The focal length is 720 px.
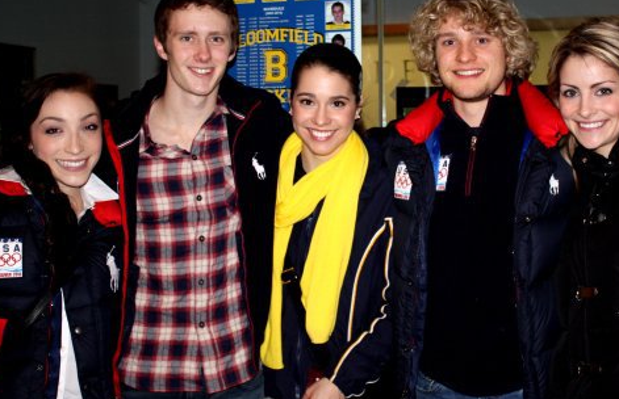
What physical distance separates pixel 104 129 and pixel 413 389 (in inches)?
49.2

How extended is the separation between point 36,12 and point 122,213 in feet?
18.4

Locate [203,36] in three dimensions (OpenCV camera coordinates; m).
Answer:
(-0.34, -0.52, 2.27)

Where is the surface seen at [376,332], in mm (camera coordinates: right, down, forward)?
(194, 386, 2074)

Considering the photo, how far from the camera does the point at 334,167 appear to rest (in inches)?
84.4

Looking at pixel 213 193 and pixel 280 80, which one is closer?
pixel 213 193

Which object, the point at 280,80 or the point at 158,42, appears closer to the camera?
the point at 158,42

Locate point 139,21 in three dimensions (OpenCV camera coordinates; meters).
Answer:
(-1.96, -2.06, 8.34)

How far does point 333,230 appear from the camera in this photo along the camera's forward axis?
2106mm

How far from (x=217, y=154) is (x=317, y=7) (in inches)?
43.9

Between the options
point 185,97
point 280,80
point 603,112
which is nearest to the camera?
point 603,112

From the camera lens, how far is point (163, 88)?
240 centimetres

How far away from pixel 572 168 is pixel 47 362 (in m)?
1.57

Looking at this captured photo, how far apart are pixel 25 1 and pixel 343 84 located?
575cm

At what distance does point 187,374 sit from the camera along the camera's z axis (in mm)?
2170

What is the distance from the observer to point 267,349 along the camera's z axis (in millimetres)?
2242

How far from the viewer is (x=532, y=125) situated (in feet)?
6.70

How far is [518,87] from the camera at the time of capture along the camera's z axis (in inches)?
86.8

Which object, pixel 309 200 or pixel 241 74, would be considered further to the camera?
pixel 241 74

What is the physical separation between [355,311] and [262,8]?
1.63m

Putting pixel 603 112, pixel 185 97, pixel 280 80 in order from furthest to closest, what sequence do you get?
1. pixel 280 80
2. pixel 185 97
3. pixel 603 112

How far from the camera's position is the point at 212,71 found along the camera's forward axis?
2.25 meters

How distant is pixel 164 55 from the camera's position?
7.65ft
